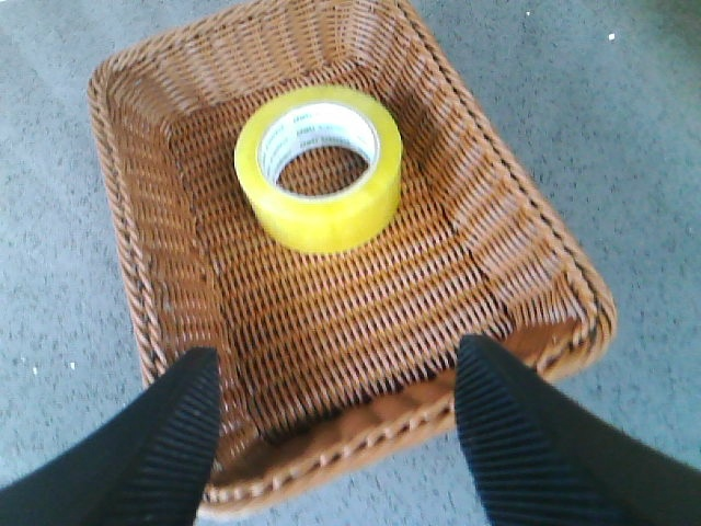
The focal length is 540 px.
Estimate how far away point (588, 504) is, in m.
0.067
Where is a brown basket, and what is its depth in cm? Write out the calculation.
Location: (334, 344)
Opposite edges: (131, 308), (503, 145)
Size in pixels = √((503 - 131)² + (308 - 145)²) = 406 px
True size ≈ 24.0 cm
Distance from the camera = focal length · true size / size in pixels = 540 · 24.0 / 406 = 31.9 cm
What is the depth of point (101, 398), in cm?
34.9
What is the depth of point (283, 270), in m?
0.366
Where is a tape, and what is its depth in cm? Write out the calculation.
Location: (305, 119)
Opposite edges: (318, 87), (318, 252)
Size in pixels = 252 - 87 = 165 px
True size ≈ 11.5 cm
Distance from the camera = focal length · true size / size in pixels = 540 · 11.5 / 165 = 37.6 cm
